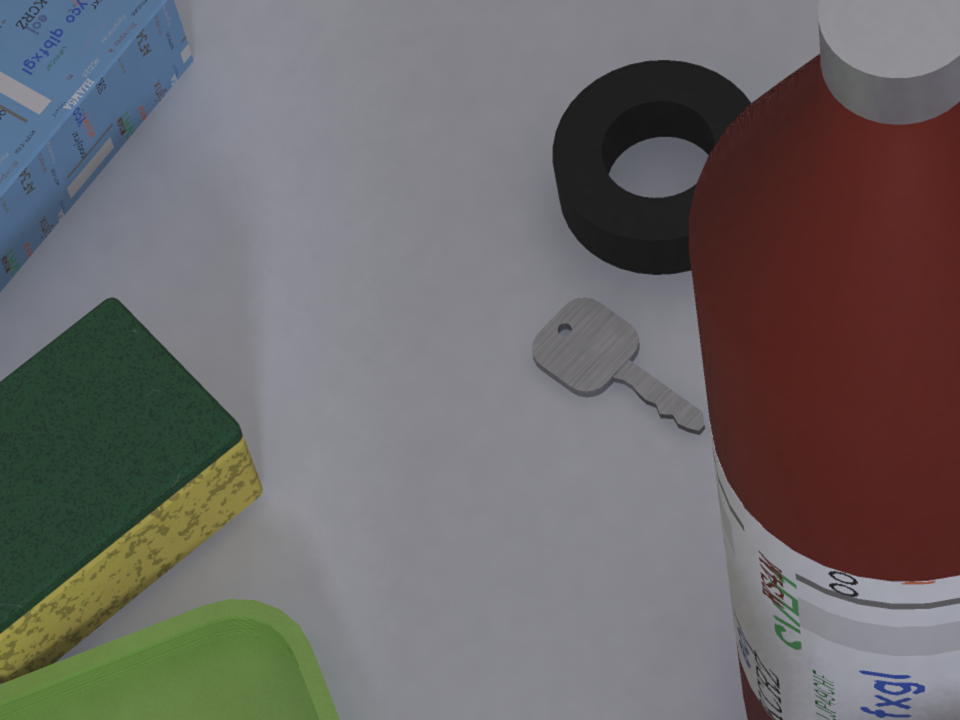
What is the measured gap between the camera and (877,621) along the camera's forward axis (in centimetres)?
79.3

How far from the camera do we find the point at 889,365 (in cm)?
69.9

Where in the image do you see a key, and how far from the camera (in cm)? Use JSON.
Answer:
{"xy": [605, 360], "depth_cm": 98.1}

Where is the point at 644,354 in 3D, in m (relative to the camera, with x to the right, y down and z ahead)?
(0.046, -0.002, 0.985)

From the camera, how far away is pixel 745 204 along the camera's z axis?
27.83 inches

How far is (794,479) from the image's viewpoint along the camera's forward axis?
0.747 metres

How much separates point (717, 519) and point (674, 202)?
92 millimetres

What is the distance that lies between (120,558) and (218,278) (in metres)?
0.105

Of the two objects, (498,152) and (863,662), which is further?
(498,152)

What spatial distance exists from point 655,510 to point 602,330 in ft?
0.185

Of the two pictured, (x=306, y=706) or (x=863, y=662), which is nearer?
(x=863, y=662)

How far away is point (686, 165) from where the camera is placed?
1.013 m

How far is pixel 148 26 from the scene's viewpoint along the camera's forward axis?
101.6cm

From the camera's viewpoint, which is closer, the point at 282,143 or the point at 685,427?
the point at 685,427

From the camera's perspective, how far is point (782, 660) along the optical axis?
2.762ft

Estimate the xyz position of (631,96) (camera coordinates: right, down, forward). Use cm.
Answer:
(4.3, -7.5, 100.3)

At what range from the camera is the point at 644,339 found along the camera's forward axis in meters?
0.987
